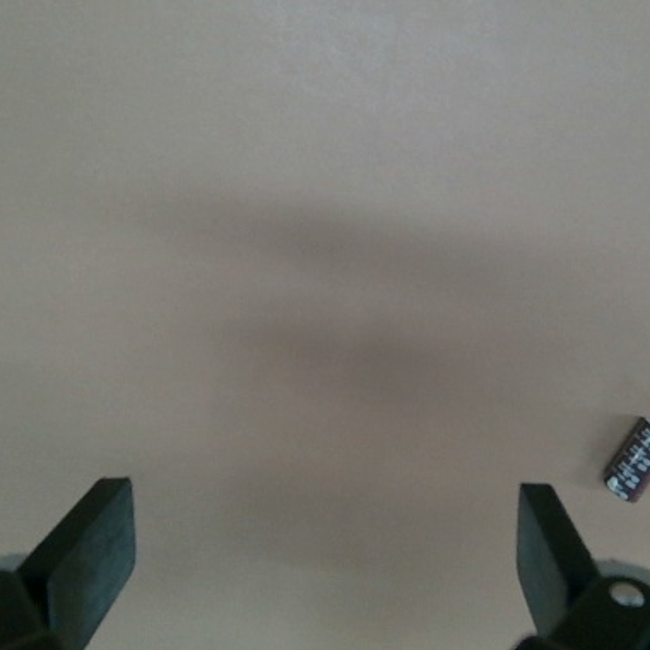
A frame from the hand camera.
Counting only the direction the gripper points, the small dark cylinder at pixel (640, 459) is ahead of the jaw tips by 327 millimetres.
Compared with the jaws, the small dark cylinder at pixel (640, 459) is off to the right.
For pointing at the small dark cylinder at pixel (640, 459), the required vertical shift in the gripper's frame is down.
